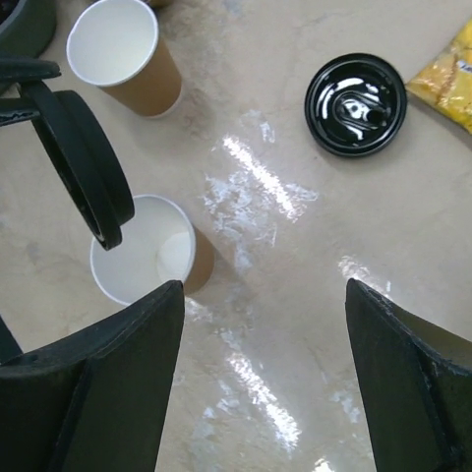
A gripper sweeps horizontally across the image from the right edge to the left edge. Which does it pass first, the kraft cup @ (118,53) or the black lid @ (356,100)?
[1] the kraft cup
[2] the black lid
2
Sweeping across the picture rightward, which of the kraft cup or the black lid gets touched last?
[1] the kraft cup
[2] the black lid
2
